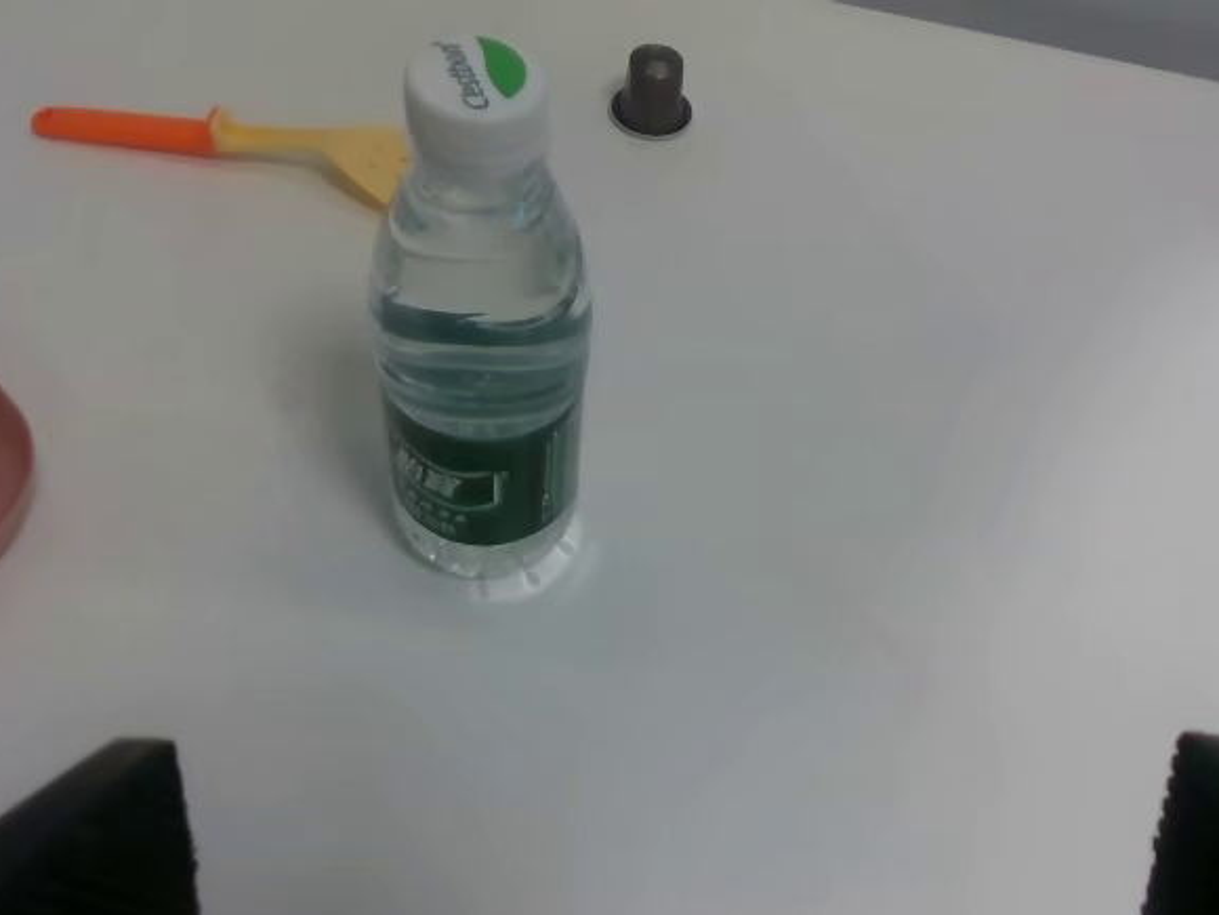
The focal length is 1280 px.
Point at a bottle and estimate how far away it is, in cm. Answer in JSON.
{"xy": [478, 285], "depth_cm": 31.6}
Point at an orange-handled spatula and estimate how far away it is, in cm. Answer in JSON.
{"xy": [370, 156], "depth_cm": 50.9}
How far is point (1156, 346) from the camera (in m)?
0.521
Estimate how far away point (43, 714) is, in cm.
37.7
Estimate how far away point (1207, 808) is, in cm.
11.0
